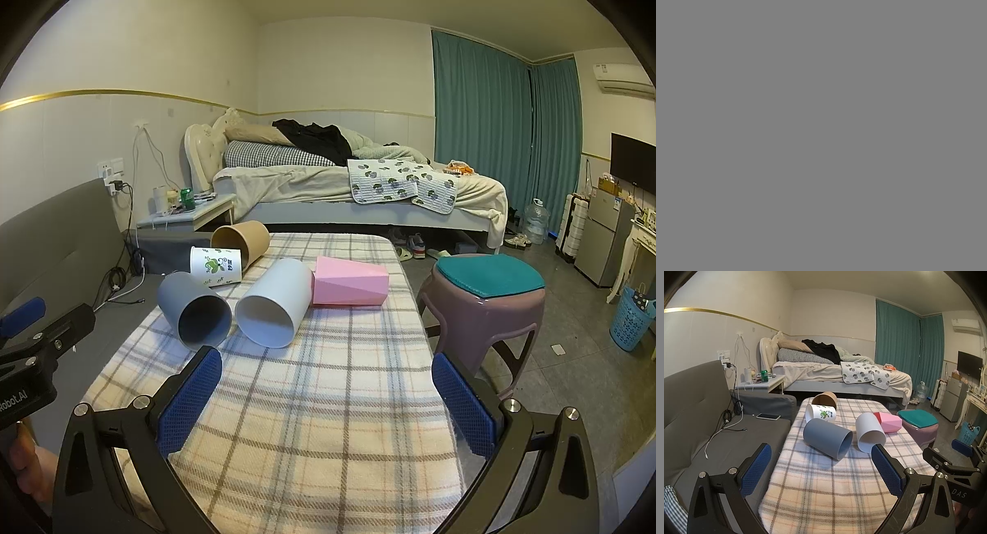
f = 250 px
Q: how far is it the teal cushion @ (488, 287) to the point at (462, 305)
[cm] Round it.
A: About 8 cm.
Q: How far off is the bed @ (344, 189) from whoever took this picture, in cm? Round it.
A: It's about 146 cm away.
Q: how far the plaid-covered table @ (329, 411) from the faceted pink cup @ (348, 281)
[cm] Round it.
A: Just about 16 cm.
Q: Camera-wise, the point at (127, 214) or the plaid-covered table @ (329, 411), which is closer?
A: The plaid-covered table @ (329, 411) is the nearer one.
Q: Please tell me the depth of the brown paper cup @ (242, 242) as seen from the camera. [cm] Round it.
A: It's about 43 cm away.
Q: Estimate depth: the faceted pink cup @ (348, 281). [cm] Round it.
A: Roughly 32 cm from the viewpoint.
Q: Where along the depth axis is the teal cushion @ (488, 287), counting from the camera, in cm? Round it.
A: Roughly 46 cm from the viewpoint.
